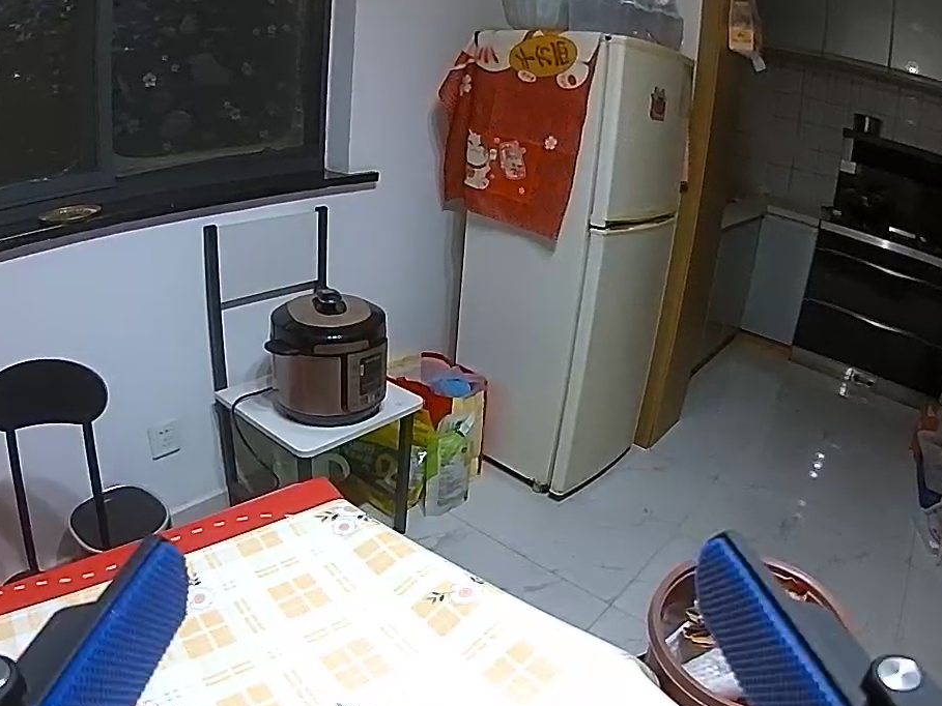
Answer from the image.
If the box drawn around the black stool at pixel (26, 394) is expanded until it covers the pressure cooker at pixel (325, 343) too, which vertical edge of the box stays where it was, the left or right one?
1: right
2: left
2

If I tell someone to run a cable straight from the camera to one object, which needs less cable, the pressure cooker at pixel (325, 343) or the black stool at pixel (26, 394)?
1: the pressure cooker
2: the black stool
2

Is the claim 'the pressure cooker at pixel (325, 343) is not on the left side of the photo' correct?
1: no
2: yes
1

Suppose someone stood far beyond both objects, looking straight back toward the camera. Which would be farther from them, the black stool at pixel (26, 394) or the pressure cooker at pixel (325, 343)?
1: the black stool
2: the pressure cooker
1

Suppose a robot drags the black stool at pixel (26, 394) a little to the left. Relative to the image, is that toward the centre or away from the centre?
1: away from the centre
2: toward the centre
1

